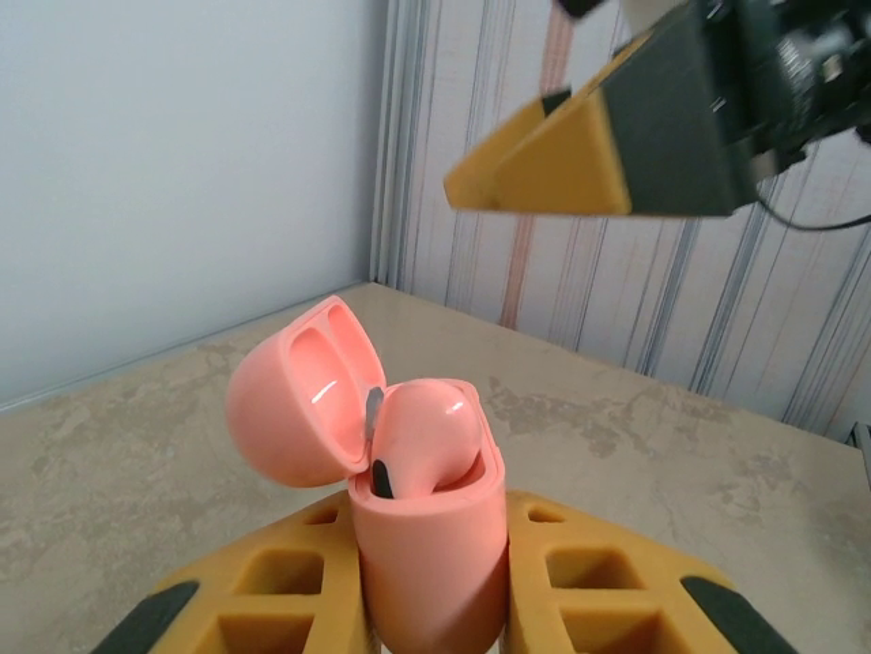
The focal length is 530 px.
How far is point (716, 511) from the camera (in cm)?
47.1
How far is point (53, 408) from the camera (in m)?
0.505
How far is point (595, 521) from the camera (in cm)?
7.5
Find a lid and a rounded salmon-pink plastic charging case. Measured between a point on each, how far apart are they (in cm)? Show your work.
Lid: at (297, 394), depth ≈ 6.4 cm
Rounded salmon-pink plastic charging case: at (433, 551), depth ≈ 6.4 cm
Difference across the image ≈ 2.5 cm
Depth difference = 6.4 − 6.4 = 0.0 cm
Distance = √(difference across the image² + depth difference²) = √(2.5² + 0.0²) = 2.5 cm
